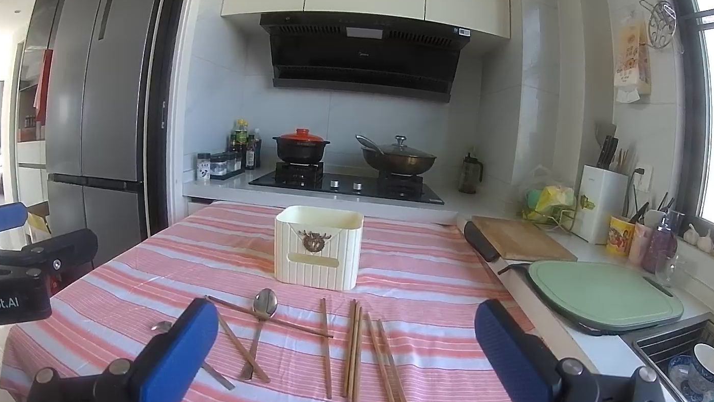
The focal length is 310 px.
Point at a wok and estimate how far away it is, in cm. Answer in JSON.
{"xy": [399, 159], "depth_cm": 118.7}
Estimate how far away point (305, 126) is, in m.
1.571
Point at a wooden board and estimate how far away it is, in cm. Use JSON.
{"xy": [520, 244], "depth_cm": 67.5}
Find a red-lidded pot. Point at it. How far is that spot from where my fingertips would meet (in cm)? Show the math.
Where the fingertips would meet: pixel (347, 293), depth ≈ 12.9 cm
Red-lidded pot: pixel (301, 146), depth ≈ 126.5 cm
Ahead = object depth - fingertip depth = 126.5 - 12.9 = 113.6 cm
Right of the fingertips ≈ -18.1 cm
Down from the fingertips ≈ -28.5 cm
Total distance = √(ahead² + right² + down²) = √(113.6² + (-18.1)² + (-28.5)²) = 118.5 cm
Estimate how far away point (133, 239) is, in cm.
109.8
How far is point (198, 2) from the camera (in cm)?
90.3
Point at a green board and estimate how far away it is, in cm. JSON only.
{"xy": [605, 296], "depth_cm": 42.3}
